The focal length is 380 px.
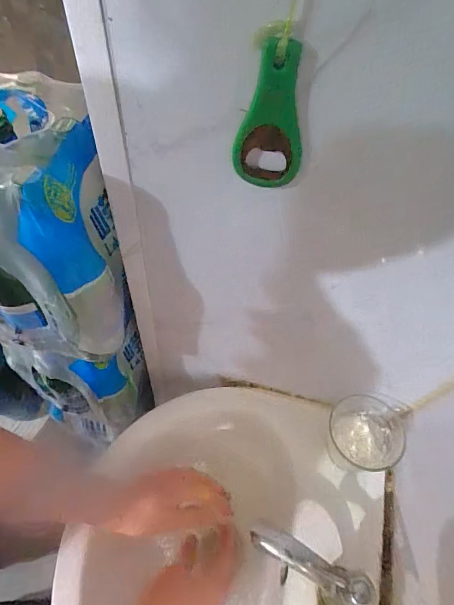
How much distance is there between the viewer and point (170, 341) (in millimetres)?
522

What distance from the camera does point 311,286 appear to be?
13.91 inches

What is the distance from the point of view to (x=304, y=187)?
0.874ft

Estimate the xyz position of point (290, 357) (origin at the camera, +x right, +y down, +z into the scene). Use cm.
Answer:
(7.7, 6.7, 47.2)

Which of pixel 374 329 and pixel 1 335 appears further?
pixel 1 335

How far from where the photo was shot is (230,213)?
0.301m

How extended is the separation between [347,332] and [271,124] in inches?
9.66

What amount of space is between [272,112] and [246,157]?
36mm

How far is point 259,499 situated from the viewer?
1.748 feet

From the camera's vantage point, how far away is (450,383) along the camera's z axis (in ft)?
1.326

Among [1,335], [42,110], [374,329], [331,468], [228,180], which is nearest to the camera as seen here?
[228,180]

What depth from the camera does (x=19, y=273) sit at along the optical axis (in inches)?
13.55

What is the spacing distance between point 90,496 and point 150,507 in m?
0.066

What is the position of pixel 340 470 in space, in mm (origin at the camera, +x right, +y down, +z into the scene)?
(146, 215, 500)

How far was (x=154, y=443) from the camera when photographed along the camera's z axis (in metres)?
0.551

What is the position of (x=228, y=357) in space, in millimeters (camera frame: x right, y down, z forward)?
(2, 73, 512)

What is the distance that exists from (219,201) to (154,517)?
1.135 ft

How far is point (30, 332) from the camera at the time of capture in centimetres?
43.4

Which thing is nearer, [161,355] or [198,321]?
[198,321]

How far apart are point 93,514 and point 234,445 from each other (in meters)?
0.213

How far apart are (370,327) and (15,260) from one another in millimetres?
343

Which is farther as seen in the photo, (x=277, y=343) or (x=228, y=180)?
(x=277, y=343)

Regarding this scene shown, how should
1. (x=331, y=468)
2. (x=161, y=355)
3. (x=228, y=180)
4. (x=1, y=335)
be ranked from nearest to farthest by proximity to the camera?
1. (x=228, y=180)
2. (x=1, y=335)
3. (x=331, y=468)
4. (x=161, y=355)
